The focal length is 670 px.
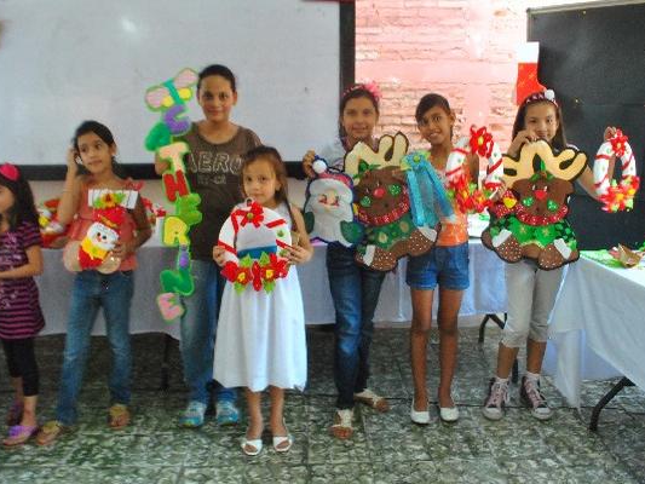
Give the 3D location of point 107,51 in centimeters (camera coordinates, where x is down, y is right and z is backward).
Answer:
(-110, -124, -382)

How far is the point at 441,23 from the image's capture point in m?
4.19

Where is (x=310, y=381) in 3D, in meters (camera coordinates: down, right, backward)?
(0.70, -0.06, -3.36)

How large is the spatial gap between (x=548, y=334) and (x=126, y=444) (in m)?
1.85

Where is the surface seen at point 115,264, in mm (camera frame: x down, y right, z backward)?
(89, -827, -2645)

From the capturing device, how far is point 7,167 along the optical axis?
256 centimetres

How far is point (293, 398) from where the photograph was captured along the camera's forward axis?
10.3 ft

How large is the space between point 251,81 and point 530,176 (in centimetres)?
188

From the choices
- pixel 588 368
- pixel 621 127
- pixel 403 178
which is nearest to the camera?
pixel 403 178

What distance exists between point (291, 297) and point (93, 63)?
84.8 inches

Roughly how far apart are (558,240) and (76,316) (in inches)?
78.5

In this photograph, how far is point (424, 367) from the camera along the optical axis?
288cm

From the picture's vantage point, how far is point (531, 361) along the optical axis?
3011 millimetres

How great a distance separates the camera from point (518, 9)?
13.9 feet

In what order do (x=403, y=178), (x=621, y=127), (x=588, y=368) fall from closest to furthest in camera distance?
(x=403, y=178) < (x=588, y=368) < (x=621, y=127)

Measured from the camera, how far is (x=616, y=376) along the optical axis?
10.5 feet

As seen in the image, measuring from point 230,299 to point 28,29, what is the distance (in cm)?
232

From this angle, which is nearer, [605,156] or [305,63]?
[605,156]

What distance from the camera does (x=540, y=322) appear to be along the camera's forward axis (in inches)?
114

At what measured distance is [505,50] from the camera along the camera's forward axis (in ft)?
14.0

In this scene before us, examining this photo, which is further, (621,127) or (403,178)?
(621,127)

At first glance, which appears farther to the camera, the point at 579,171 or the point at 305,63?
the point at 305,63

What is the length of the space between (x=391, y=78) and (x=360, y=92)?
5.46ft
